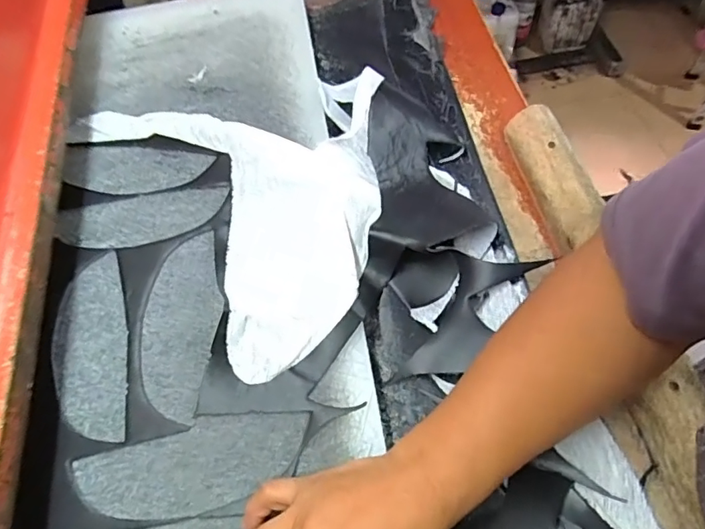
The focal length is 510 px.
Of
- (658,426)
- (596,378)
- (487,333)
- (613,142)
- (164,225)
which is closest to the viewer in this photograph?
(596,378)

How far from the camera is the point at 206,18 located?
0.638 metres

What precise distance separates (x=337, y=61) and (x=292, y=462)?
47.5cm

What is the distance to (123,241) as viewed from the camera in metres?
0.483

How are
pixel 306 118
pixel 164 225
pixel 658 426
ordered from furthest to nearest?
pixel 306 118, pixel 164 225, pixel 658 426

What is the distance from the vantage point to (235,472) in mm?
372

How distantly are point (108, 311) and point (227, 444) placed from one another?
16.5cm

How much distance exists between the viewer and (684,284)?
0.270 metres

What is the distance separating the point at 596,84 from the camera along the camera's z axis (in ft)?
6.432

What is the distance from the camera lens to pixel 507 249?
46.4 cm

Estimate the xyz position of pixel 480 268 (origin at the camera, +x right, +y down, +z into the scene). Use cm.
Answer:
(11.1, 0.3, 44.5)

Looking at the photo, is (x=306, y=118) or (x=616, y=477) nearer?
(x=616, y=477)

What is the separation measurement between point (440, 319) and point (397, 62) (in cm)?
33.3

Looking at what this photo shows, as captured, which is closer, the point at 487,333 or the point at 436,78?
the point at 487,333

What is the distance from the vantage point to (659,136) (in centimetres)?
178.0

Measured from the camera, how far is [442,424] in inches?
12.69

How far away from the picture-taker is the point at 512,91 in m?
0.564

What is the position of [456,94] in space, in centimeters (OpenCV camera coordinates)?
(11.5, -18.9, 57.1)

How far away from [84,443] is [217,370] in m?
0.111

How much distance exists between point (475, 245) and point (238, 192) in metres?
0.232

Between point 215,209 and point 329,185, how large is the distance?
112 mm

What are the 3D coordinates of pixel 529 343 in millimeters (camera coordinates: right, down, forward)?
(115, 51, 332)

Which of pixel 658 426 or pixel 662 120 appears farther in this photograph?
pixel 662 120
